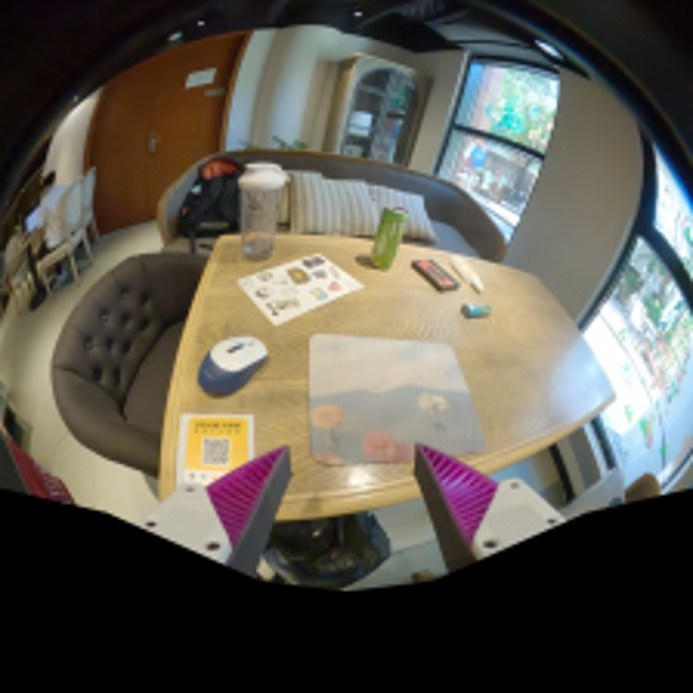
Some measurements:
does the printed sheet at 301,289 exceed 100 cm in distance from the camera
no
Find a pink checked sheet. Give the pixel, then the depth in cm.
not in view
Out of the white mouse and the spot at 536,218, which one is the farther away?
the spot at 536,218
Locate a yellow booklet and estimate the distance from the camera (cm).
211,447, 28 cm
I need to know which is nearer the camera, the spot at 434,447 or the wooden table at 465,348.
the spot at 434,447
